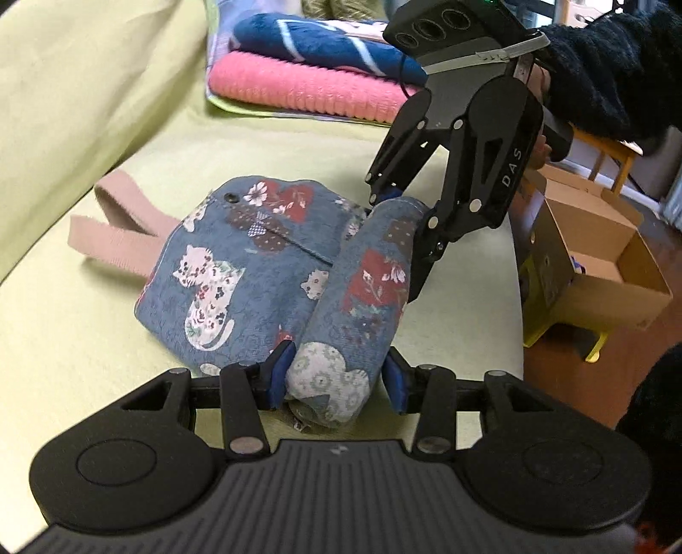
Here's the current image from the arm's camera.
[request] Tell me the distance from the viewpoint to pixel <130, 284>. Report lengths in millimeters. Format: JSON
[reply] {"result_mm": 221}
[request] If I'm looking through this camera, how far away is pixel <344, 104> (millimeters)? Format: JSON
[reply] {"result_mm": 450}
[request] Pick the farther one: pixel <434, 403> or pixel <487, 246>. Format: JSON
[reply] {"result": "pixel <487, 246>"}
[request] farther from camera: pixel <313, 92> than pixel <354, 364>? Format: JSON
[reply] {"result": true}
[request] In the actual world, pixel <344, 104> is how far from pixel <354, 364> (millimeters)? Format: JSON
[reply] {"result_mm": 451}
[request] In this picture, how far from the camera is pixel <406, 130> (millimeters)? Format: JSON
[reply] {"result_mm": 188}
